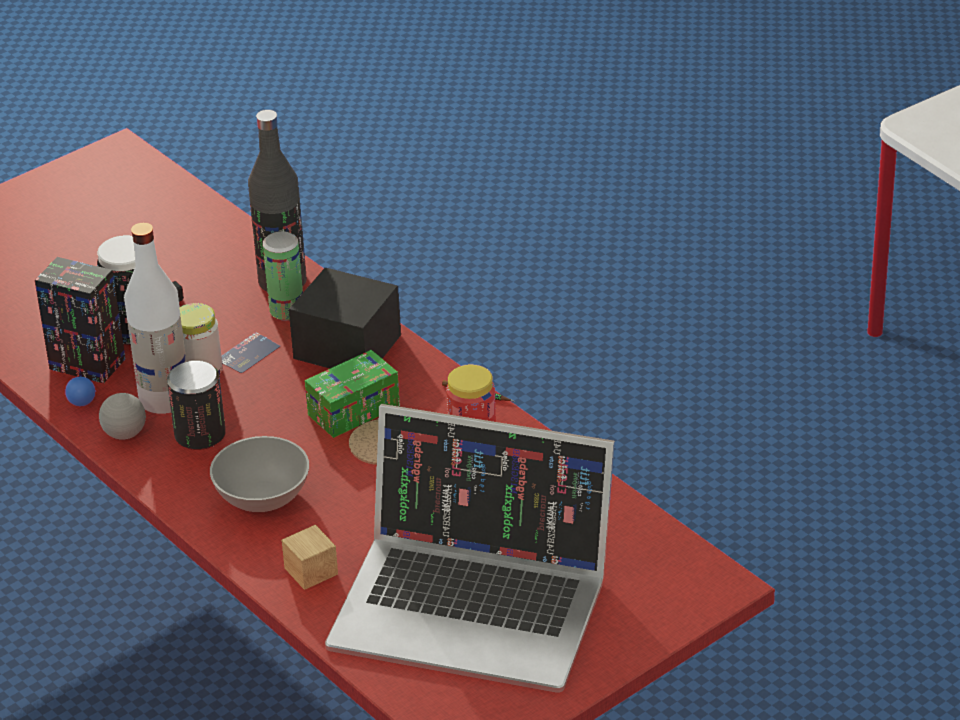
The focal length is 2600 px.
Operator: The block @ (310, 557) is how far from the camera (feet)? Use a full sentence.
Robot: Looking through the camera, the block @ (310, 557) is about 11.3 ft away.
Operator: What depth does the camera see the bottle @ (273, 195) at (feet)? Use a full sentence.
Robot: The bottle @ (273, 195) lies at roughly 12.8 ft from the camera.
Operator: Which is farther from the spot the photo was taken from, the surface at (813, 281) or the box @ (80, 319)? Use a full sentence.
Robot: Looking at the surface at (813, 281) and the box @ (80, 319), the one further back is the surface at (813, 281).
